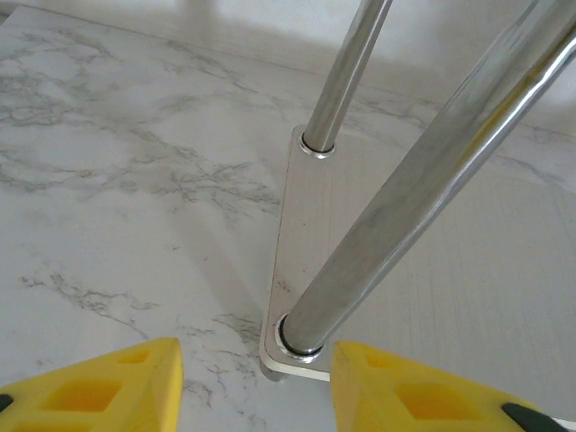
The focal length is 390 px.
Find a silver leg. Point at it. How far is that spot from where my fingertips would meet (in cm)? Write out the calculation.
Where the fingertips would meet: pixel (258, 360), depth ≈ 9.5 cm
Silver leg: pixel (319, 137), depth ≈ 29.9 cm
Ahead = object depth - fingertip depth = 29.9 - 9.5 = 20.4 cm
Right of the fingertips ≈ 4.9 cm
Down from the fingertips ≈ -10.7 cm
Total distance = √(ahead² + right² + down²) = √(20.4² + 4.9² + (-10.7)²) = 23.6 cm
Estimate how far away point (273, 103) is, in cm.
43.4
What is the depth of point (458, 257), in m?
0.28
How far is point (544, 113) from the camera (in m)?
0.49
